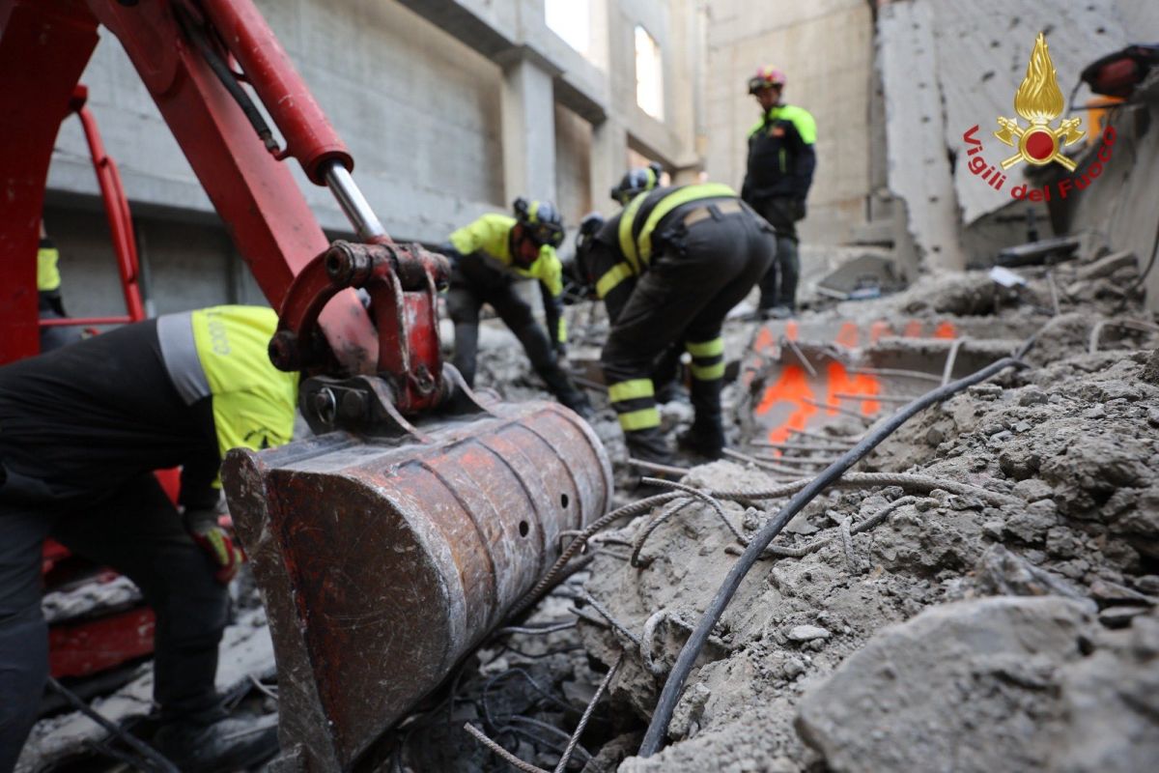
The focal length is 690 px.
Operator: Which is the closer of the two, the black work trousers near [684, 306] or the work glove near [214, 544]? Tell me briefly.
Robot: The work glove is the nearer one.
